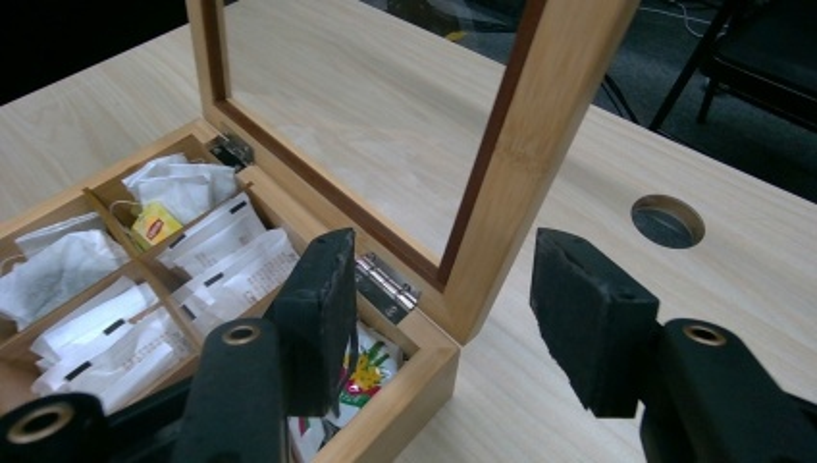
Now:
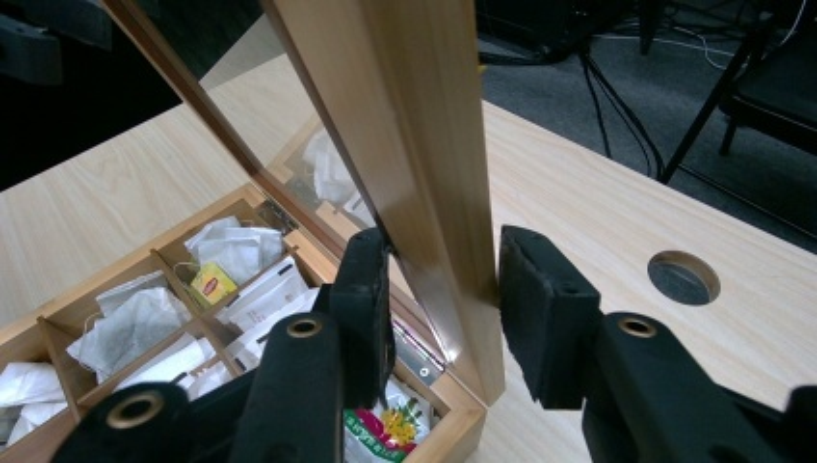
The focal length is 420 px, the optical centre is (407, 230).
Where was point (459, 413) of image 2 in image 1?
[429, 352]
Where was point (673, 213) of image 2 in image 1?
[657, 157]
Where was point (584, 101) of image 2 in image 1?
hidden
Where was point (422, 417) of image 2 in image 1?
[389, 360]
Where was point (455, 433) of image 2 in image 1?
[425, 373]
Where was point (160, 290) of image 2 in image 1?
[96, 233]
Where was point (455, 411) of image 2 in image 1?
[425, 350]
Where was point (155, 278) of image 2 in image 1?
[88, 220]
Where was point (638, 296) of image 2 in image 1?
[622, 240]
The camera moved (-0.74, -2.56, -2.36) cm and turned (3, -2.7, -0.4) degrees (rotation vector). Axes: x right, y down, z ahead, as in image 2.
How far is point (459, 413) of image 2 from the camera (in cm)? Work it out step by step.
Match in image 1: (429, 352)
Lens distortion: small
With the camera's turn undone = (429, 352) rotated by (-3, 2.7, 0.4) degrees = (449, 377)
Shift in y = 377 - 413 = -36 px
Pixels from centre = 377 - 230 = 147 px
Depth = (focal length × move down - pixels from centre × move ahead) / shift = (420 × (-2.56) - 147 × (-2.36)) / (-36) = (-1075.2 - (-346.92)) / (-36) = -728.28 / (-36) = 20.2 cm
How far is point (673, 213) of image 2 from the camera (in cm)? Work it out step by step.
Match in image 1: (657, 157)
Lens distortion: small
With the camera's turn undone = (657, 157) rotated by (-3, 2.7, 0.4) degrees = (683, 179)
Shift in y = 179 - 213 = -34 px
Pixels from centre = 179 - 230 = -51 px
Depth = (focal length × move down - pixels from centre × move ahead) / shift = (420 × (-2.56) - (-51) × (-2.36)) / (-34) = (-1075.2 - 120.36) / (-34) = -1195.56 / (-34) = 35.2 cm
